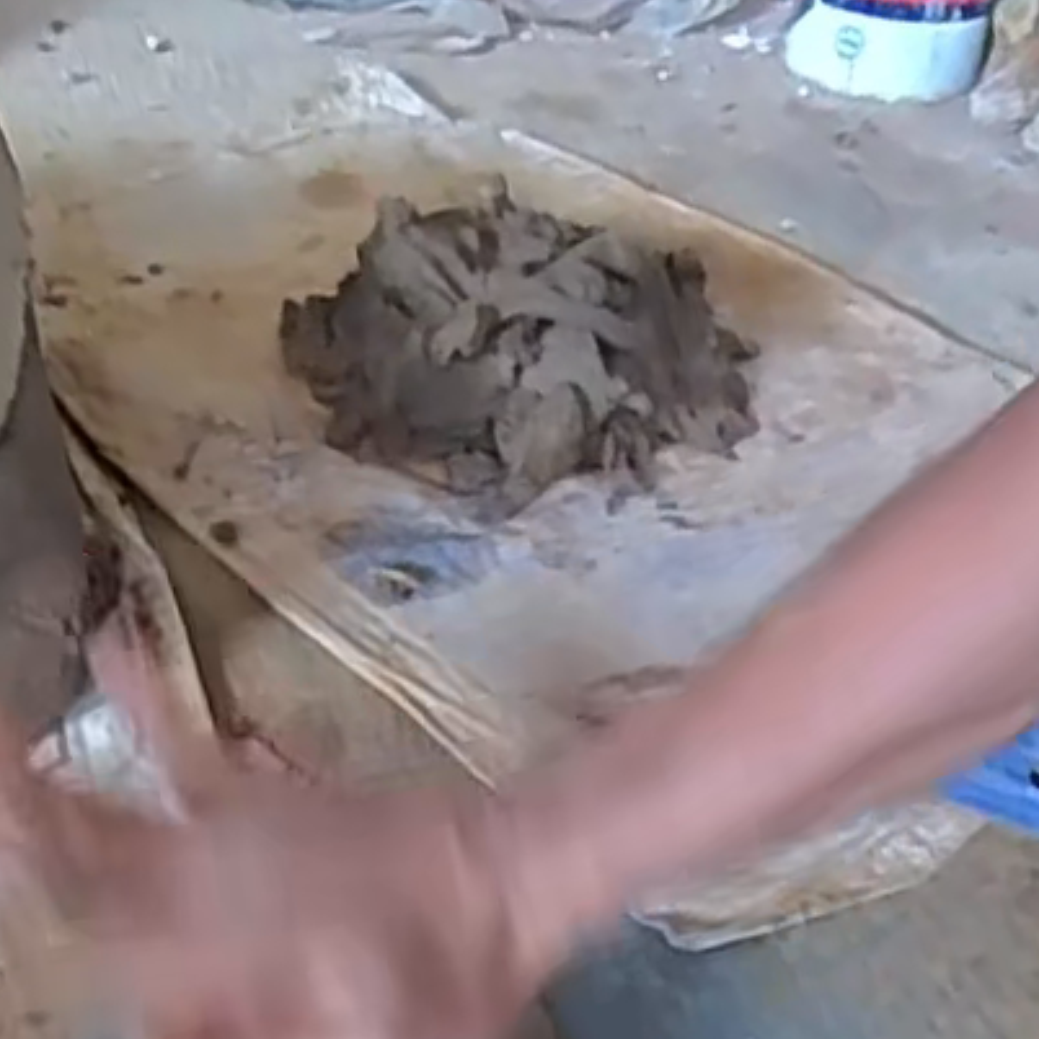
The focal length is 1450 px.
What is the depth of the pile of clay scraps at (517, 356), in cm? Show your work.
Opposite edges: (280, 353), (754, 353)
Real size: about 24.5 cm
Size in the image = 754 - 280 = 474 px
Depth = focal length * real size / size in the image = 1450 * 24.5 / 474 = 74.9 cm
